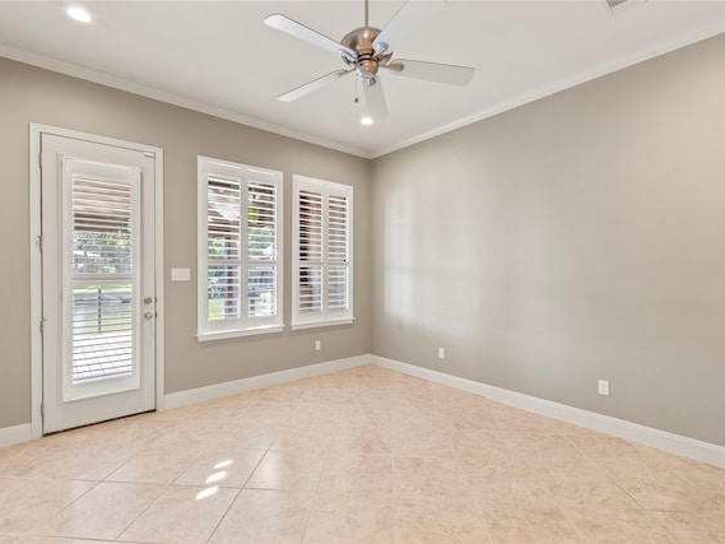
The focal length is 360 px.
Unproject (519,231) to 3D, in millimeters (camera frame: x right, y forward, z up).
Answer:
(1551, 3588, 405)

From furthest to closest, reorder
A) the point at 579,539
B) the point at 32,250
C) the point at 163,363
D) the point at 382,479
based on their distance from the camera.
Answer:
the point at 163,363 > the point at 32,250 > the point at 382,479 > the point at 579,539

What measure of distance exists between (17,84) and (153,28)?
4.08 feet

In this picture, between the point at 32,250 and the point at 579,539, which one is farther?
the point at 32,250

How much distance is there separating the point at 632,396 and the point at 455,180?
261cm

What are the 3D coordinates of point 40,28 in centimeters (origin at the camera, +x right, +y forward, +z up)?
(-226, 242, 171)

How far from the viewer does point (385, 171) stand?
4951 millimetres

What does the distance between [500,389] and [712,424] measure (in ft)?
5.09

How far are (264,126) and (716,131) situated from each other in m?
3.93

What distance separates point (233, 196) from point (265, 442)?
248 centimetres

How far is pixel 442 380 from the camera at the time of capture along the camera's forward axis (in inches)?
167

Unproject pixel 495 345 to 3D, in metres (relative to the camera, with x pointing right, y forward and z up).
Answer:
(1.38, 3.78, -0.77)

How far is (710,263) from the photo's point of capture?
2575mm

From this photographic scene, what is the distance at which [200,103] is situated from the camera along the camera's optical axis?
3558 mm

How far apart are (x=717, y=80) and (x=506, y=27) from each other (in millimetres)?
1507

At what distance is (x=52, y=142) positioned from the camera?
2.79 metres

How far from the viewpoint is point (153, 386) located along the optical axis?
3294 millimetres

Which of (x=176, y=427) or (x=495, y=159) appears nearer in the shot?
(x=176, y=427)

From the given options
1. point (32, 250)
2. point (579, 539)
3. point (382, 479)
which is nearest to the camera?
point (579, 539)

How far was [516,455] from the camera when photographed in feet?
8.64

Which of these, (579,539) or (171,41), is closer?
(579,539)

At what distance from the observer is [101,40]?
8.40 ft

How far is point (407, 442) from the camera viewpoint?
2799 millimetres
